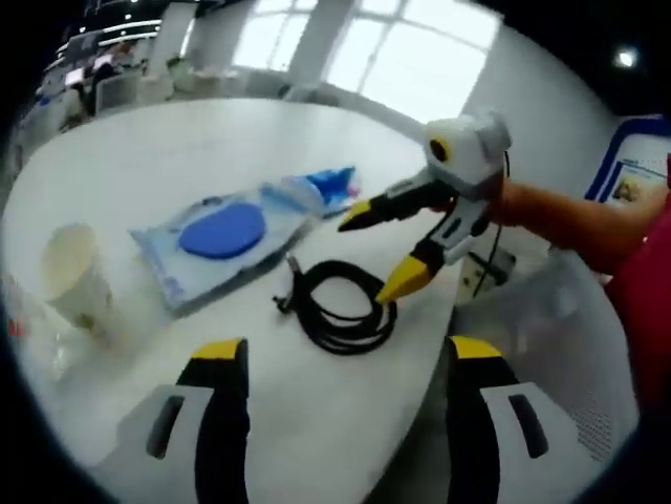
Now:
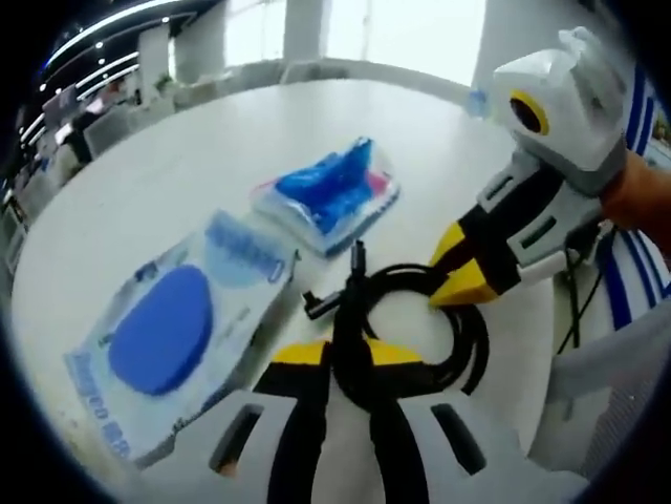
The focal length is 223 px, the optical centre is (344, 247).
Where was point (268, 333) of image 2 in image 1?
[294, 242]
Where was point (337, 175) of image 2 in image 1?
[334, 181]
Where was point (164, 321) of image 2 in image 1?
[233, 223]
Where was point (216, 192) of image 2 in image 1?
[254, 172]
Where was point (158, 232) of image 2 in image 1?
[213, 183]
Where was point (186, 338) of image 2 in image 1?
[251, 232]
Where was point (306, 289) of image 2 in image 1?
[312, 228]
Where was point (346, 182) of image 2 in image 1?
[338, 186]
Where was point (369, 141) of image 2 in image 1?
[353, 167]
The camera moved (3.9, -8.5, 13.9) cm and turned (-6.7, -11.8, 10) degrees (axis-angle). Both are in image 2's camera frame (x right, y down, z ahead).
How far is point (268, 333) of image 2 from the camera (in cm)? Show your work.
Match in image 1: (294, 242)
Lens distortion: too large to triangulate
Depth by eye ≈ 12.6 cm
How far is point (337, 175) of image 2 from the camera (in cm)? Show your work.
Match in image 1: (334, 181)
Lens distortion: small
Corrected for the turn = (334, 181) rotated by (6.7, 11.8, -10) degrees = (366, 150)
Shift in x = 366 - 337 = 29 px
Pixels from centre = 366 - 344 = 22 px
Depth = (focal length · move right - pixels from centre · move ahead) / shift = (223 · 3.9 - 22 · 13.9) / 29 = (869.7 - 305.8) / 29 = 563.9 / 29 = 19.4 cm
